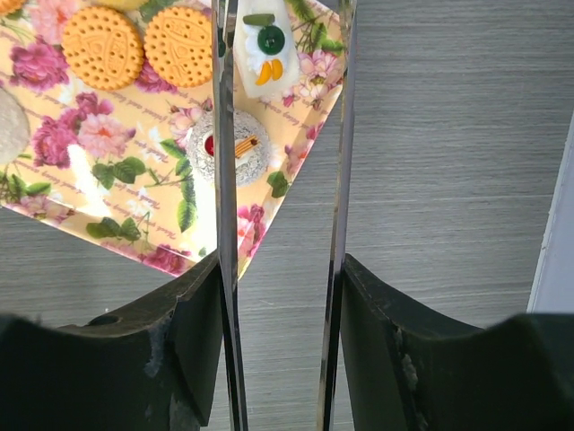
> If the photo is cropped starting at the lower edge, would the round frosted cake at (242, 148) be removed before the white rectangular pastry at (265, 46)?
yes
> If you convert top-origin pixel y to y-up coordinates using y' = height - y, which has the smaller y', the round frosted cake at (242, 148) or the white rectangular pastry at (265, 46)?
the round frosted cake
